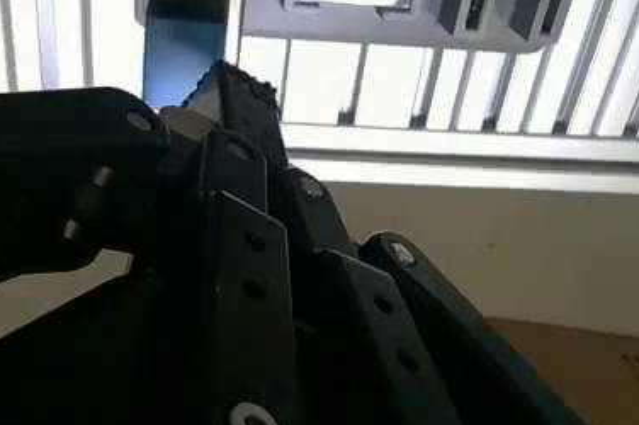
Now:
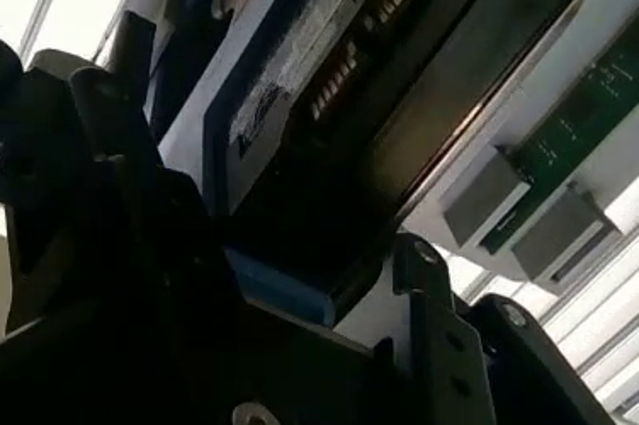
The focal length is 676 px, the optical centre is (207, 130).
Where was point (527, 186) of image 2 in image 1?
out of view
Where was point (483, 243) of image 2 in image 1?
[469, 25]
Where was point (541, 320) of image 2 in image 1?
[580, 79]
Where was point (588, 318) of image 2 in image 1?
[621, 61]
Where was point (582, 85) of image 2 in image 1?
out of view
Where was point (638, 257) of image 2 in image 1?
out of view
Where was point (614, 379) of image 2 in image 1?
out of view
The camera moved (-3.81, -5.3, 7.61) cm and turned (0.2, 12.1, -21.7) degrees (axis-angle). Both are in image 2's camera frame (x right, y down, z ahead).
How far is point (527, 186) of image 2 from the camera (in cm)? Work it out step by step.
Same point in image 1: out of view, so can't triangulate
Depth by eye ≈ 23.1 cm
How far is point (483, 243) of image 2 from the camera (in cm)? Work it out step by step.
Same point in image 1: (469, 25)
Lens distortion: small
Without the rotation = (469, 25) rotated by (-0.2, -12.1, 21.7) degrees = (336, 106)
Disparity in x = 336 - 483 = -147 px
Pixels from centre = 336 - 207 = 129 px
Depth = (focal length × move right - pixels from centre × move ahead) / disparity = (676 × (-3.81) - 129 × 7.61) / (-147) = (-2575.56 - 981.69) / (-147) = -3557.25 / (-147) = 24.2 cm
